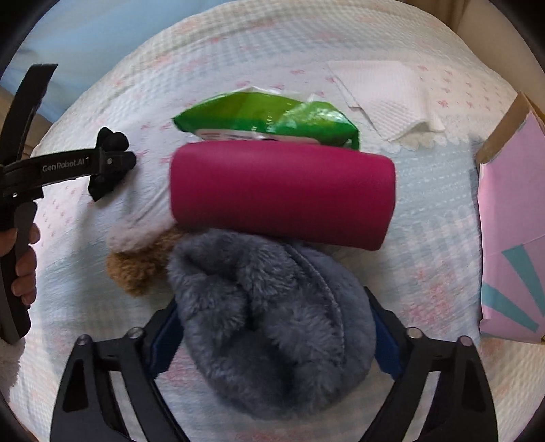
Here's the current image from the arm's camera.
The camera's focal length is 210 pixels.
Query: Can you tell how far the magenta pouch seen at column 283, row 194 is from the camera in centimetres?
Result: About 7.3 centimeters.
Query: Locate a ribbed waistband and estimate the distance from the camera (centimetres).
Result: I can't tell, because I don't see any ribbed waistband.
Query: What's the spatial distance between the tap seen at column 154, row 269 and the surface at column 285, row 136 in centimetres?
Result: I don't see any tap in this image.
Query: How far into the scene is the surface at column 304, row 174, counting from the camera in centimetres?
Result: Approximately 7.0 centimeters.
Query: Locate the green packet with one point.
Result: column 268, row 119
